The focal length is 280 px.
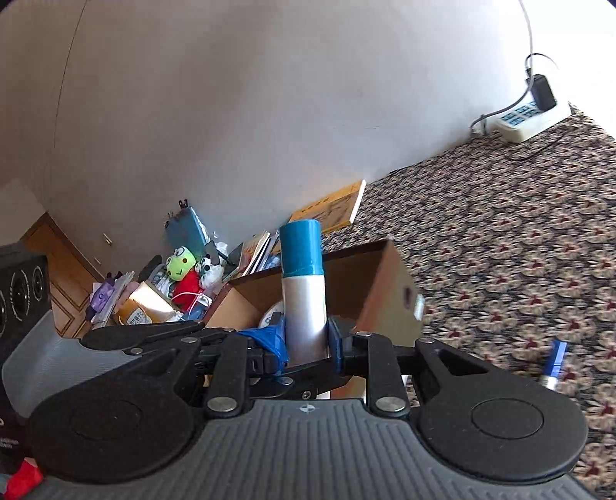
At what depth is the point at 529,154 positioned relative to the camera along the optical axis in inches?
14.40

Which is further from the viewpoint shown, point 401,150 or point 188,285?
point 188,285

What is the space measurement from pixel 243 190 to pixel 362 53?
1.790 feet

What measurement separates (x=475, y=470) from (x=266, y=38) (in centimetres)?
74.8

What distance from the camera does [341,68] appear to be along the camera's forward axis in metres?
0.542

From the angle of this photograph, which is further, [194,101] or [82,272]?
[82,272]

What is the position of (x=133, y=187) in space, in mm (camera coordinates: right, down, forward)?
(-765, -279, 1066)

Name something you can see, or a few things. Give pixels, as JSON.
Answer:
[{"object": "blue marker", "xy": [553, 365]}]

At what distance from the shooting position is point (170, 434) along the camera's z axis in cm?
4.3

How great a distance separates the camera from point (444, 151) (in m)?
0.577

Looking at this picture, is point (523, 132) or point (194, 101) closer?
point (523, 132)

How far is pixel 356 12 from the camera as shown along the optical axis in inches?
17.27

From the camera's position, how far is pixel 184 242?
1.057 m

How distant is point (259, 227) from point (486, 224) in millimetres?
742

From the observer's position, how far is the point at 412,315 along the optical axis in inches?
11.25

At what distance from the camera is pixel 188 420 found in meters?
0.048

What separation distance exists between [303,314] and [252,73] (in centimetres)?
69.7

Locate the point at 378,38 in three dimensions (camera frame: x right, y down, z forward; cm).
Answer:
(14.6, -44.5, 46.6)
